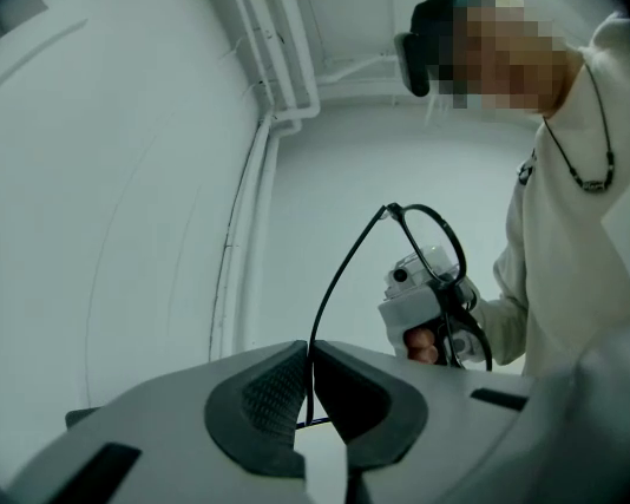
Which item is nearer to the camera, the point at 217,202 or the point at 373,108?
the point at 217,202

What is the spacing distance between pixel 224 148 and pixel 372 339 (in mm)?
1367

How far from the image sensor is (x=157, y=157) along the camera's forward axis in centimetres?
46.4

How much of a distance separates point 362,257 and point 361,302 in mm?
276

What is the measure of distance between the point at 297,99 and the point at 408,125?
114.0 centimetres

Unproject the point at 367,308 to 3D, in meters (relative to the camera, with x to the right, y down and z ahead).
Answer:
(0.302, 0.323, 0.973)

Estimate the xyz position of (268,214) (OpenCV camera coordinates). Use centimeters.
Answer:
(-33.6, -27.5, 125.0)

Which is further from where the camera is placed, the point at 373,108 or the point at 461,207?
the point at 373,108

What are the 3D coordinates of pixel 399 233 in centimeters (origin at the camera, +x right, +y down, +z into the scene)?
(56.0, -12.7, 112.4)

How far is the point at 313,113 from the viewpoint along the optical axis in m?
1.302

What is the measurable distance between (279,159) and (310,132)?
1.543 feet

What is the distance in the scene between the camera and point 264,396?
0.207 ft

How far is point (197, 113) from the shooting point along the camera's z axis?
24.74 inches

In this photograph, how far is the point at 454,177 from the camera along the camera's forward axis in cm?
123.6

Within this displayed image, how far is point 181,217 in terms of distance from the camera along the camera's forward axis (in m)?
0.599

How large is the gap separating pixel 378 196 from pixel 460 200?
684 mm

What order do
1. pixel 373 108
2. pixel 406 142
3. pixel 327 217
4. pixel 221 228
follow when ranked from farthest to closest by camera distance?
1. pixel 373 108
2. pixel 406 142
3. pixel 327 217
4. pixel 221 228

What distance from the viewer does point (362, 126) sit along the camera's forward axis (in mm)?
1564

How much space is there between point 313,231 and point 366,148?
37.50 inches

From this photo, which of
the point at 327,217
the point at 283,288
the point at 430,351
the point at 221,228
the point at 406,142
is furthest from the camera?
the point at 406,142

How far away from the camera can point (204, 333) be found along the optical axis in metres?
0.676

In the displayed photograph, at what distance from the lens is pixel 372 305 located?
978 mm

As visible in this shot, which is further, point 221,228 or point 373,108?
point 373,108
